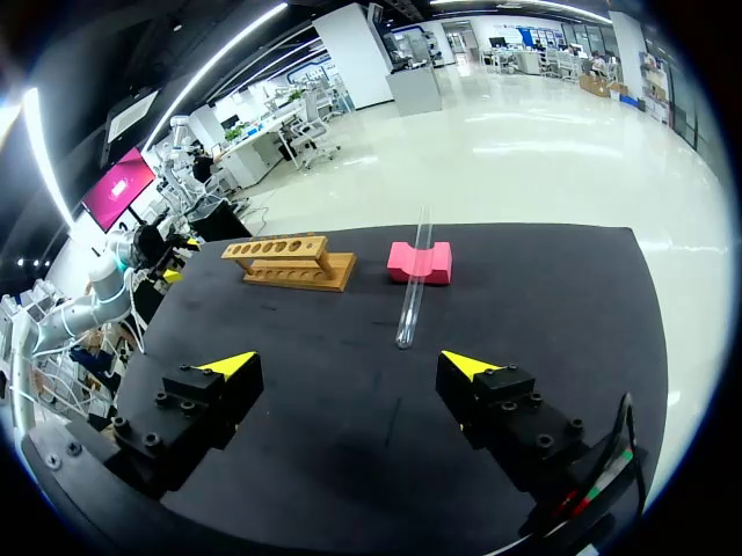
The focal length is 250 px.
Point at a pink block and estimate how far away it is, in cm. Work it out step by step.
Position in the image: (434, 261)
Endpoints: (387, 263), (451, 263)
Size in pixels = 451 - 387 = 64 px
Actual size ≈ 8.3 cm
Distance = focal length * actual size / size in pixels = 250 * 8.3 / 64 = 32.4 cm
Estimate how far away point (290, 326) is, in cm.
36.2
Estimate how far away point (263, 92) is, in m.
3.93
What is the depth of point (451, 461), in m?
0.17
